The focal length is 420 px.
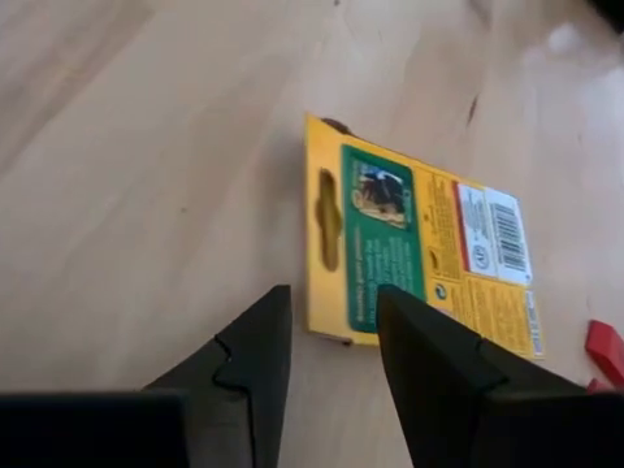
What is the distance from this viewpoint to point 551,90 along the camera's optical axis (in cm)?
27.9

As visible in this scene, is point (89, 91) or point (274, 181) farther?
point (274, 181)

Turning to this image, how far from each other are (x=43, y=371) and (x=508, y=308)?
0.148 m

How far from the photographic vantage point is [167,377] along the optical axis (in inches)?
2.40

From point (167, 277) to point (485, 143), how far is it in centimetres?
17.1

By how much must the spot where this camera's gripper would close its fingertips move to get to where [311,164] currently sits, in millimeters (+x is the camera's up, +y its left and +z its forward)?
(39, 8, 18)

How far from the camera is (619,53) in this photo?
15.40 inches

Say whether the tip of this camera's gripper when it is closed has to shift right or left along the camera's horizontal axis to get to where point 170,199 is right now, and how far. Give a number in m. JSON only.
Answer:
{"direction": "left", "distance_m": 0.045}

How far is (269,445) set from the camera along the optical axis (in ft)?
0.242

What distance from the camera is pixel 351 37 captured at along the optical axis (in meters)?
0.180

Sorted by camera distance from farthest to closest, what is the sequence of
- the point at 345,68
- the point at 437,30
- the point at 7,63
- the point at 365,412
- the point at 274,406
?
1. the point at 437,30
2. the point at 345,68
3. the point at 365,412
4. the point at 7,63
5. the point at 274,406

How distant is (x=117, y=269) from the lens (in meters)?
0.100

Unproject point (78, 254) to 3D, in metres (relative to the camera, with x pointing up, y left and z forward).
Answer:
(-0.005, 0.054, 0.096)

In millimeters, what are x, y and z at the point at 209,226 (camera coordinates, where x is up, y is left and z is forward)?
(2, 28, 117)

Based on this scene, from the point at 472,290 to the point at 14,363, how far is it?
13.5 centimetres

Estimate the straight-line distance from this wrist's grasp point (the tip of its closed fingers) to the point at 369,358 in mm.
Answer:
33

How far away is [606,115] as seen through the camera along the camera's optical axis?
32.0cm

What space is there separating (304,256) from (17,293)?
0.244 ft

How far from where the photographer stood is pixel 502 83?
0.243 metres

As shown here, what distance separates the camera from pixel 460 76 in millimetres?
220

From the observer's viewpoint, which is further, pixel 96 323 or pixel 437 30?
pixel 437 30

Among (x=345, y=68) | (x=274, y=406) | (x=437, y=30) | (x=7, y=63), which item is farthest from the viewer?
(x=437, y=30)

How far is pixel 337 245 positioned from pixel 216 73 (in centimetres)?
6.8

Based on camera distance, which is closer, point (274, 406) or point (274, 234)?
point (274, 406)

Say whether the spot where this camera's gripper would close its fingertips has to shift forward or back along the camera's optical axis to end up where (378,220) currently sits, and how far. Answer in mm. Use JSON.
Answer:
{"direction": "forward", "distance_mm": 27}

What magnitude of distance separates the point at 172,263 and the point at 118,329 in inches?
0.81

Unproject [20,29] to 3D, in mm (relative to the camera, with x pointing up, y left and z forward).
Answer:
(53, 75, 105)
